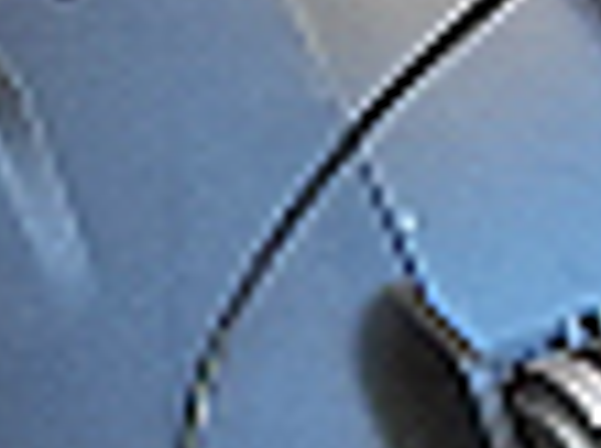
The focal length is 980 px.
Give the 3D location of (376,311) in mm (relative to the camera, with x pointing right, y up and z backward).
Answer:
(33, -37, -413)

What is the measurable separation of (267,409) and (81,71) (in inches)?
6.30

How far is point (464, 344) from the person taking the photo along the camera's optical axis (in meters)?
0.386

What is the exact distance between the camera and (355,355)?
1.332ft

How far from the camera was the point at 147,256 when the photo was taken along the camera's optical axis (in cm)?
41.1

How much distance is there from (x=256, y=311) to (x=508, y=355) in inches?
4.99

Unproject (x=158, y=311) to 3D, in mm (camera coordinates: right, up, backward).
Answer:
(-55, -36, -404)

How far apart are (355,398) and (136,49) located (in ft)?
0.571

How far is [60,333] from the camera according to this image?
395 millimetres

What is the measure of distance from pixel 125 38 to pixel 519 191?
19.1cm

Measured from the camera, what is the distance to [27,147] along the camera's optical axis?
41.8cm

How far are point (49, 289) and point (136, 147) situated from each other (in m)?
0.069

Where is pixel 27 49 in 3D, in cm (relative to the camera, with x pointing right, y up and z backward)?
(-10.8, 6.9, -43.4)

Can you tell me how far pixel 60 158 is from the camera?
41.9cm

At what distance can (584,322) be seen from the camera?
46.3 cm

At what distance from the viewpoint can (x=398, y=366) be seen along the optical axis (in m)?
0.405

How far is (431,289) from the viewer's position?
0.459 metres

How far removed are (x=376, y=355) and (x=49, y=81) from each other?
0.568 feet
